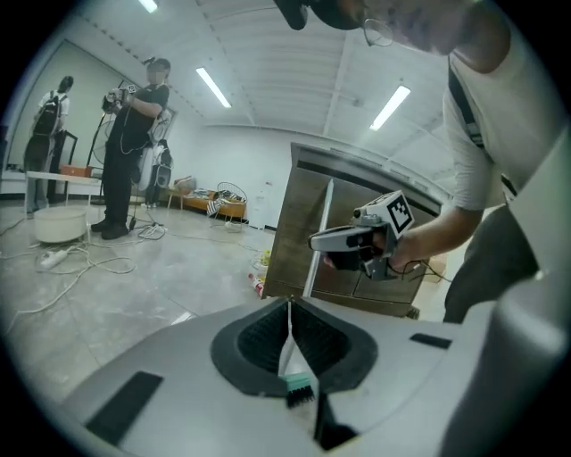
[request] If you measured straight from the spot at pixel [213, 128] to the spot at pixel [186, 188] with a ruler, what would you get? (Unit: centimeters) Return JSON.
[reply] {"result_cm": 208.1}
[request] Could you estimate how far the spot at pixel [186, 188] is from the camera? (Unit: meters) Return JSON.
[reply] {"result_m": 3.024}
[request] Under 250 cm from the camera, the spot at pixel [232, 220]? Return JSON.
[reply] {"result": false}
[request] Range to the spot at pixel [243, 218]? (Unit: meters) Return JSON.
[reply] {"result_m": 3.458}
